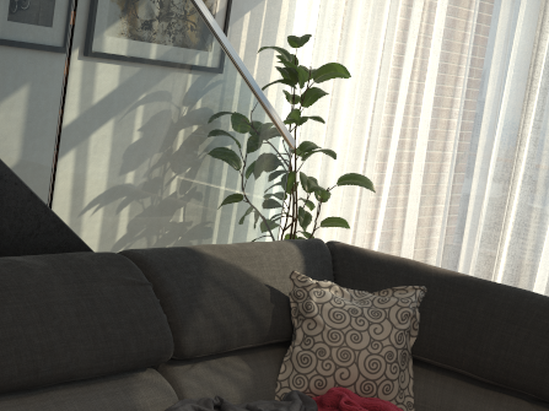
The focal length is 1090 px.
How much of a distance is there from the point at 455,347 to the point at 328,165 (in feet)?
7.54

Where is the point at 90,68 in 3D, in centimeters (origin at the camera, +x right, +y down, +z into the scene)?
(-49, -37, 286)

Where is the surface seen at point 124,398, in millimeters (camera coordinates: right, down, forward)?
(-354, 455, 2561)

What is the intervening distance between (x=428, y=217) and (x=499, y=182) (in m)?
0.42

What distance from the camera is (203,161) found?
10.9 feet

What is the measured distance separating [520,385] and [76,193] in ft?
4.24

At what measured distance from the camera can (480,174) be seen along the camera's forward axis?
4.80m

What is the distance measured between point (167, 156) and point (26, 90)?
1.91 feet

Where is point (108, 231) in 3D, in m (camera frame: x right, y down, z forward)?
(-0.47, 0.07, 3.04)

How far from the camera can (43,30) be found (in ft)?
8.90

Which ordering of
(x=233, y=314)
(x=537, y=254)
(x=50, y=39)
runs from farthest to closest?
1. (x=537, y=254)
2. (x=233, y=314)
3. (x=50, y=39)

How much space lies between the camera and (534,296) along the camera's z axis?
3.13 meters

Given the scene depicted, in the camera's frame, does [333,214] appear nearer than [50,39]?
No

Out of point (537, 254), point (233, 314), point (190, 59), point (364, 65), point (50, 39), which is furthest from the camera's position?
point (364, 65)

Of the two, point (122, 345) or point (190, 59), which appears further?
point (190, 59)

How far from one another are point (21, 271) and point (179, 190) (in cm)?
86

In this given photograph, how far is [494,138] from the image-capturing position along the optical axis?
4.78 meters

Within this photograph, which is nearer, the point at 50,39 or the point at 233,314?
the point at 50,39

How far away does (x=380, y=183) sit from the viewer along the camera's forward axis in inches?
207

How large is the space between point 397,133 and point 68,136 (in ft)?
8.11

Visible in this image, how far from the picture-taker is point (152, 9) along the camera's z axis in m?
3.01

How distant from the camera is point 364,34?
5167 mm

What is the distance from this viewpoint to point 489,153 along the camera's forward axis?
4.78m
